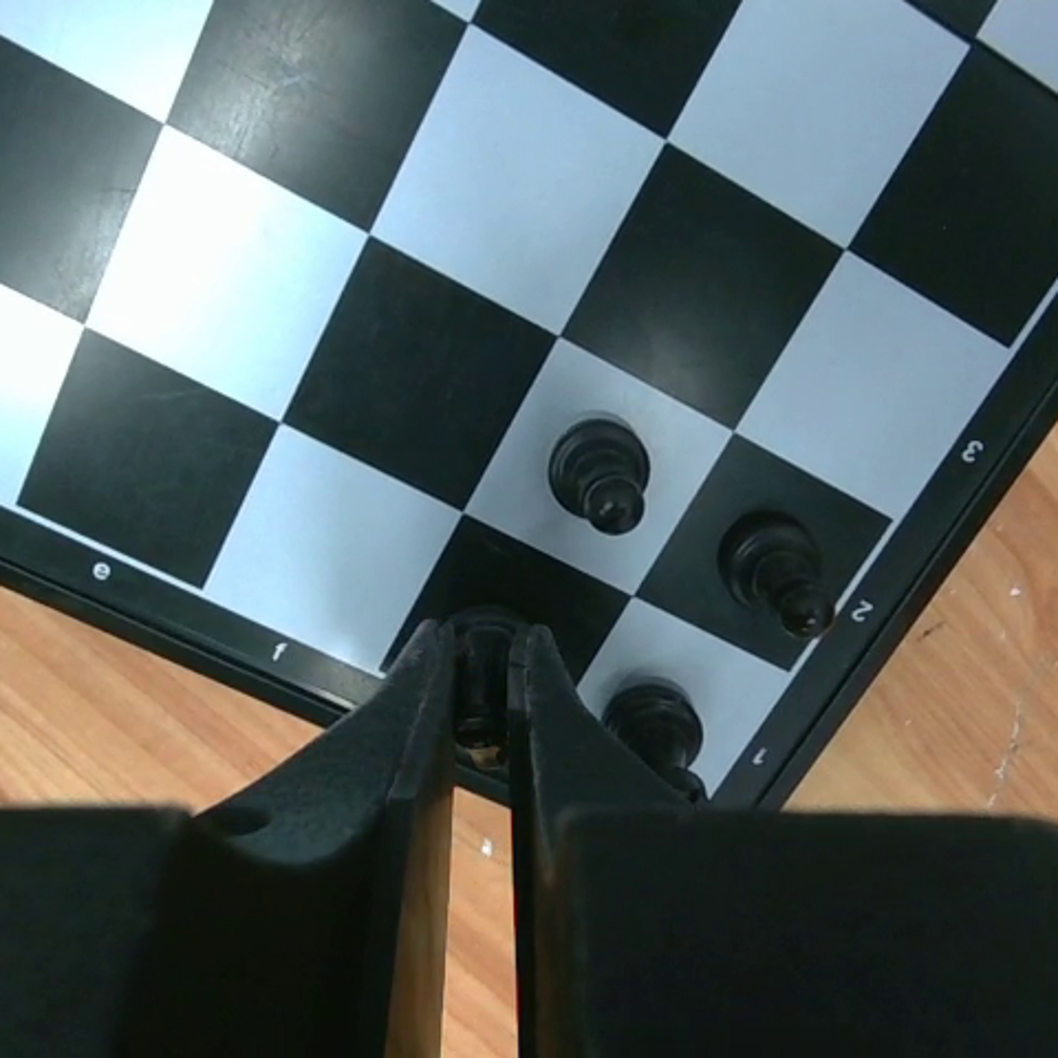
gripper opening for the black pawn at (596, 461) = 15 mm.
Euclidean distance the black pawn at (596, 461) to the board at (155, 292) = 70 mm.
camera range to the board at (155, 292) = 139 mm.
